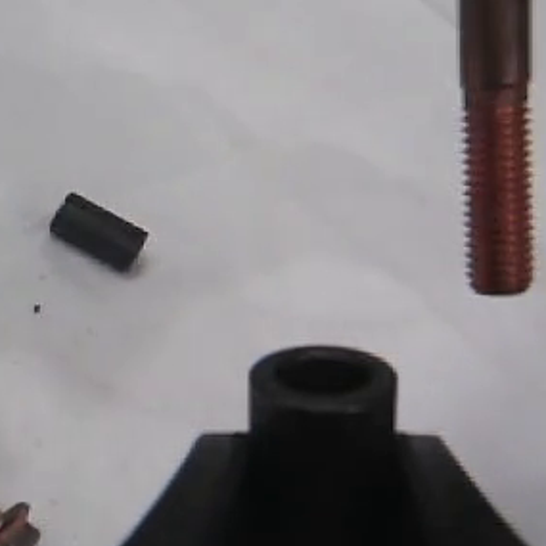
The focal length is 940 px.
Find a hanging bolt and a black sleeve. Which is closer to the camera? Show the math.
Hanging bolt: pixel (497, 154), depth ≈ 15.9 cm
Black sleeve: pixel (324, 462), depth ≈ 10.2 cm
Comparison: 10.2 < 15.9
Closer to the camera: black sleeve
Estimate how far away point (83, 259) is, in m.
0.349
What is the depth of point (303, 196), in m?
0.456
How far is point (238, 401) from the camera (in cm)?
33.4
